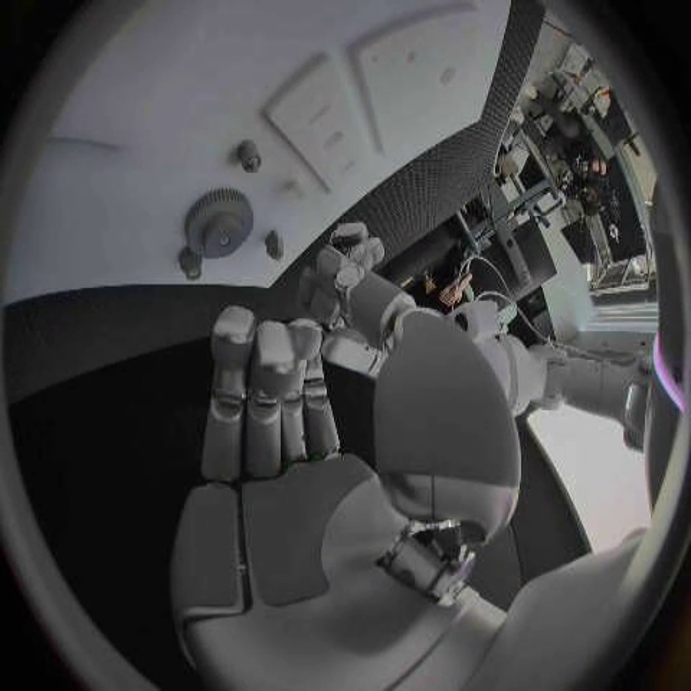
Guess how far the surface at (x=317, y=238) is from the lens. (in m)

0.268

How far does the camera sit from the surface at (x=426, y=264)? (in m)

1.195

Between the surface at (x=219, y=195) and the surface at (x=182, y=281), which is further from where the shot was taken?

surface at (x=182, y=281)

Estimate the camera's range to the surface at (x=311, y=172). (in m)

0.152

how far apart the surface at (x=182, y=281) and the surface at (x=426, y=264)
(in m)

1.334

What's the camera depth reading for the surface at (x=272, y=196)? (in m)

0.154

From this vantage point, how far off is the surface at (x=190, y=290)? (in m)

0.189

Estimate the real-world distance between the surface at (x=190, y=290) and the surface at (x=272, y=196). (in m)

0.135

